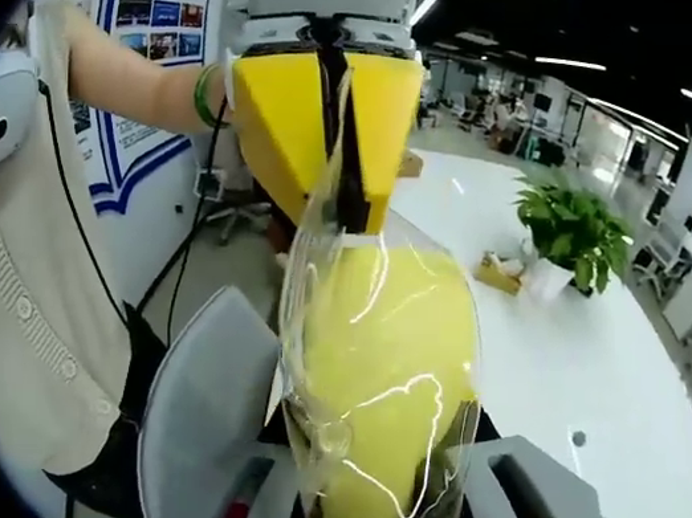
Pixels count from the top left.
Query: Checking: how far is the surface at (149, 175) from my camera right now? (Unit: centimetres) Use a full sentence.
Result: From the lens, the surface at (149, 175) is about 137.0 centimetres away.
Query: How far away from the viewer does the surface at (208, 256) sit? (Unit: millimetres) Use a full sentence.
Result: The distance from the camera to the surface at (208, 256) is 1984 millimetres.
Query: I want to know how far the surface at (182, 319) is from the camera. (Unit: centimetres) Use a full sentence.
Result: The surface at (182, 319) sits 153.6 centimetres from the camera.
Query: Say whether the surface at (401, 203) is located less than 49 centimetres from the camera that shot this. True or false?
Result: false
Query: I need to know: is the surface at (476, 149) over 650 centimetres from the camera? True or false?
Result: false
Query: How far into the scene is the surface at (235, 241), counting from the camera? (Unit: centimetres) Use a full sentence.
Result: The depth of the surface at (235, 241) is 213.4 centimetres.
